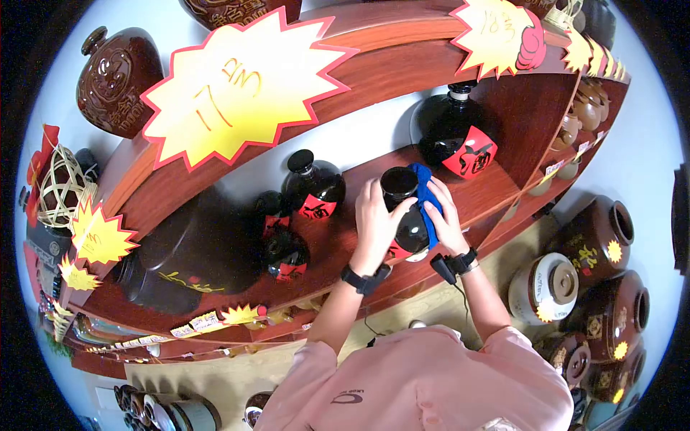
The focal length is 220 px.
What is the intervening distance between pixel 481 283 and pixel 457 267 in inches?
2.39

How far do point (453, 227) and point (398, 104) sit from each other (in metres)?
0.369

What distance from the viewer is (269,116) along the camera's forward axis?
0.132m

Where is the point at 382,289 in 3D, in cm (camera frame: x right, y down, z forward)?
(14.4, 33.8, 103.3)

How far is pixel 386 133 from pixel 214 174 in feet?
1.701

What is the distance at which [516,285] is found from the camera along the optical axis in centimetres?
111.9

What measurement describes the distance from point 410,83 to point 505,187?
54.7 cm

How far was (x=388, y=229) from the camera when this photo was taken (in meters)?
0.352

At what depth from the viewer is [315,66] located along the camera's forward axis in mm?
111

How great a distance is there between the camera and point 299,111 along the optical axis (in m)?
0.137

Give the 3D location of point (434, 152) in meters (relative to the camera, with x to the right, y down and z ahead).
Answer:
(0.194, -0.161, 0.483)

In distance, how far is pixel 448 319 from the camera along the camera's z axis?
1303mm

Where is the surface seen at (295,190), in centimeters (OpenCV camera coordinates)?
(-13.5, -6.9, 50.5)

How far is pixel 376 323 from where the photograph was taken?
144.1cm

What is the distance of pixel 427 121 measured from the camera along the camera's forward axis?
0.467 meters

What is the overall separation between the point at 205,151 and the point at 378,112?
520 millimetres

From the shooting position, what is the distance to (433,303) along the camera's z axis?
1.395 meters
